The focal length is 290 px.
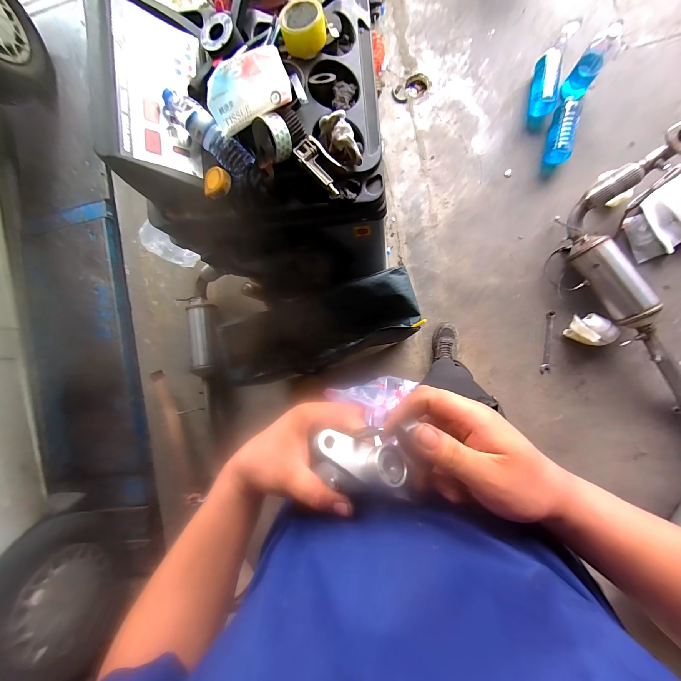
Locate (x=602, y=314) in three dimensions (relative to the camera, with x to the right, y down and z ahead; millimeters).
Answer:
(1016, -101, 1135)

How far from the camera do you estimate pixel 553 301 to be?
1.21 m

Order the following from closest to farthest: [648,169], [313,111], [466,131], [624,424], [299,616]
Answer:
1. [299,616]
2. [313,111]
3. [648,169]
4. [624,424]
5. [466,131]

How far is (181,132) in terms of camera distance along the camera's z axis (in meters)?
0.64

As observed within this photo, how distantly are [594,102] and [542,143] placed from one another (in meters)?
0.33

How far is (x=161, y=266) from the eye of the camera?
5.075ft

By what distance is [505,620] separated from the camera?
177mm

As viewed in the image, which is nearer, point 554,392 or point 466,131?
point 554,392

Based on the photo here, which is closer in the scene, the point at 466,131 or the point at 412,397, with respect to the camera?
the point at 412,397

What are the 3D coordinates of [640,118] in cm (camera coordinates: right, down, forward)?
(126.1, -93.3, 122.9)

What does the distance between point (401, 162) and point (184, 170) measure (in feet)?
3.59

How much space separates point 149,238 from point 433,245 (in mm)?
1270

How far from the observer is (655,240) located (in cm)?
117.5

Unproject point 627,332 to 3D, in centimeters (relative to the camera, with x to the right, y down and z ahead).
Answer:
(109.3, -3.1, 111.4)

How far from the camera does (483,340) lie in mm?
1243

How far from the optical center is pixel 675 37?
54.25 inches

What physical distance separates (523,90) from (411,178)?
2.059 ft

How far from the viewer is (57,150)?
163.2cm

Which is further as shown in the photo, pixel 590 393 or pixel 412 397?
pixel 590 393

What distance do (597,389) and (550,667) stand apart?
4.710 ft

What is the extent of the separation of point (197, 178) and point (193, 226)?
12.9cm

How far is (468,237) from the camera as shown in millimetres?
1263

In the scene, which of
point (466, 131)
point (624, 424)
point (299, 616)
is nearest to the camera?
point (299, 616)
